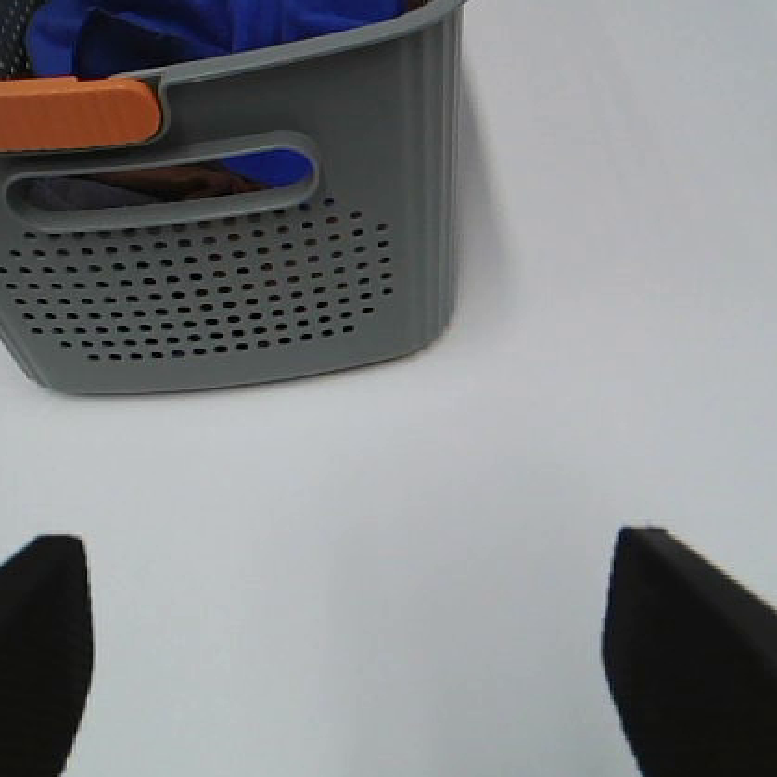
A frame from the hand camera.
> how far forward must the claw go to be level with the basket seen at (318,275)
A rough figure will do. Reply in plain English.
29 cm.
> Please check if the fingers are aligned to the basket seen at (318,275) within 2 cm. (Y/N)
N
